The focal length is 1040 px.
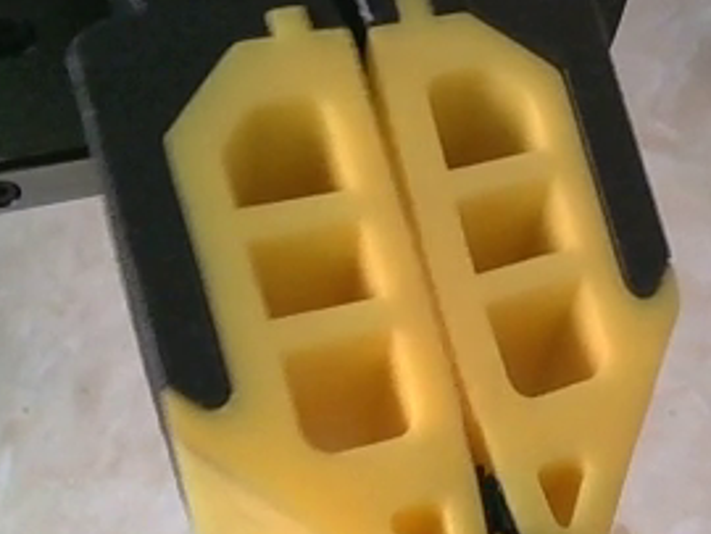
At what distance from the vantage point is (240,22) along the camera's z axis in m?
0.104

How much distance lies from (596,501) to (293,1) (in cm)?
5.8

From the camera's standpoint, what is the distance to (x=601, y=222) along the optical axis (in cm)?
10.3

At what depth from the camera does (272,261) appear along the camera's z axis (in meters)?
0.099

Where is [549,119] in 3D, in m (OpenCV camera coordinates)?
(0.020, -0.015, 0.105)

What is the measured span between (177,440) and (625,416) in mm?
42

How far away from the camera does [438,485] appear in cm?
9.5

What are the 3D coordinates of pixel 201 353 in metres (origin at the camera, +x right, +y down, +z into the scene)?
(-0.013, 0.008, 0.094)

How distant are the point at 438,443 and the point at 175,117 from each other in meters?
0.039

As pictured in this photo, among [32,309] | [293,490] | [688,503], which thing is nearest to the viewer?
[293,490]

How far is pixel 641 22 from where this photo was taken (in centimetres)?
45.7

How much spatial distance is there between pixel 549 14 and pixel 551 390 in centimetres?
4.0

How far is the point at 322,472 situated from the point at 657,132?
1.154ft

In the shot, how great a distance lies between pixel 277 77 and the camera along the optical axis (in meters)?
0.102

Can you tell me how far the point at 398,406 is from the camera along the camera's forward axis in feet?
0.330

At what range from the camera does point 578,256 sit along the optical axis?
0.335 feet

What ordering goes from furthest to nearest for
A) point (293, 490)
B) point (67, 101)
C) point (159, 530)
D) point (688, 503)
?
point (159, 530), point (688, 503), point (67, 101), point (293, 490)

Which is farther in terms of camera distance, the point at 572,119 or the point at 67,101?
the point at 67,101

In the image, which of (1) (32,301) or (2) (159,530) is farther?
(1) (32,301)

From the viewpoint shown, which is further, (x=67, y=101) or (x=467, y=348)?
(x=67, y=101)

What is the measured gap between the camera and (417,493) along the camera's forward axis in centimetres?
9.4

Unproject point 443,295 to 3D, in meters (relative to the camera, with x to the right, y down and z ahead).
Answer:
(0.009, 0.003, 0.099)
